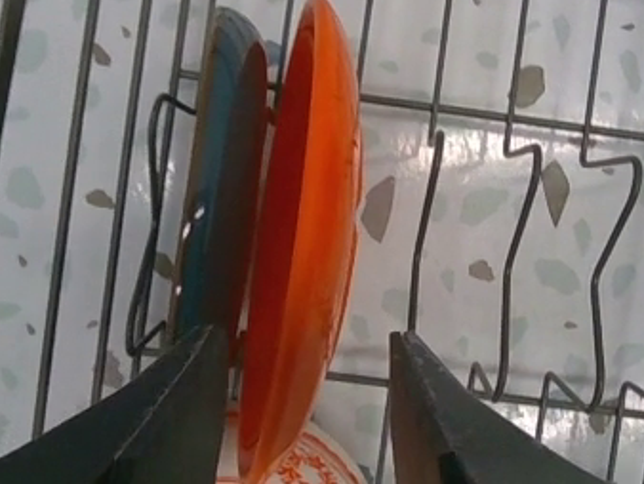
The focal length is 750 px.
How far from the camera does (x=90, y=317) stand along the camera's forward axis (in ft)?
1.040

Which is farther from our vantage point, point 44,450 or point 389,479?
point 389,479

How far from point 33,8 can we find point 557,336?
0.849 ft

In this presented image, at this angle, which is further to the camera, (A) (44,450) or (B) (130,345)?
(B) (130,345)

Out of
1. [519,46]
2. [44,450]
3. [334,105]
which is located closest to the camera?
[44,450]

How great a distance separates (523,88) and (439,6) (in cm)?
4.9

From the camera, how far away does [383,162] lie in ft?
1.015

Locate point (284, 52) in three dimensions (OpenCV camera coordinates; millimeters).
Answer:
(-15, -77, 301)

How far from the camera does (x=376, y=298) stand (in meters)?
0.312

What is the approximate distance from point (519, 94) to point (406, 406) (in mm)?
225

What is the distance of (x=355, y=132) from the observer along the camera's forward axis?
0.189 m

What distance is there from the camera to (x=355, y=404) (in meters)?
0.315

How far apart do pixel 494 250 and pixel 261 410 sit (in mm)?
162

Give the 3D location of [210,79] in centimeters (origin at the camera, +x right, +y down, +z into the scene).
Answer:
(-2.8, -4.1, 18.9)

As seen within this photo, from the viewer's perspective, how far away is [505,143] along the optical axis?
30.5cm

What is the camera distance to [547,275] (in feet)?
1.016

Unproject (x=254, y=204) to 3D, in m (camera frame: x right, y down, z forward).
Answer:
(-0.017, -0.010, 0.191)

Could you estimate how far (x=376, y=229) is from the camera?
0.311m

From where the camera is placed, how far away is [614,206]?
0.307 meters

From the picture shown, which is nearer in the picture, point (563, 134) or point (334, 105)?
point (334, 105)

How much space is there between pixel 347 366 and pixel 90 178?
0.134 metres

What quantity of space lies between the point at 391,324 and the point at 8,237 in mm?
165

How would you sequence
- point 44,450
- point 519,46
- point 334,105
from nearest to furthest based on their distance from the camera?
point 44,450 < point 334,105 < point 519,46
